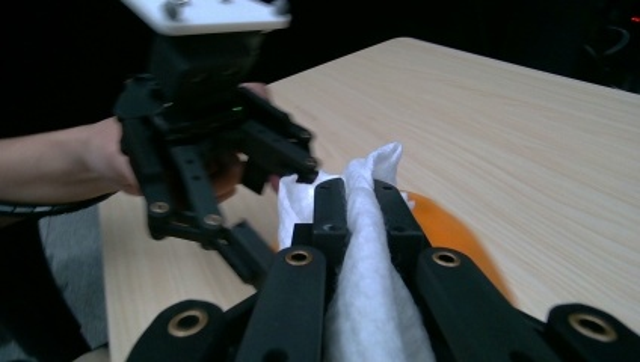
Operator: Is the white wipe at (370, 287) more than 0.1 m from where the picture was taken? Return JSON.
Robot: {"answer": false}
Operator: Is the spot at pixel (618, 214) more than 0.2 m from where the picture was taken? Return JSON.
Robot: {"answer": true}
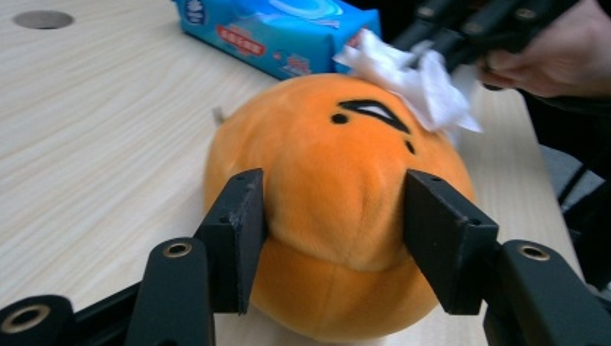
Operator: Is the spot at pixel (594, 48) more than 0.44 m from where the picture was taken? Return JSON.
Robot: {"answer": false}
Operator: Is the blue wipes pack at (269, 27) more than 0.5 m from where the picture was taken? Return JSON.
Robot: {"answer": false}
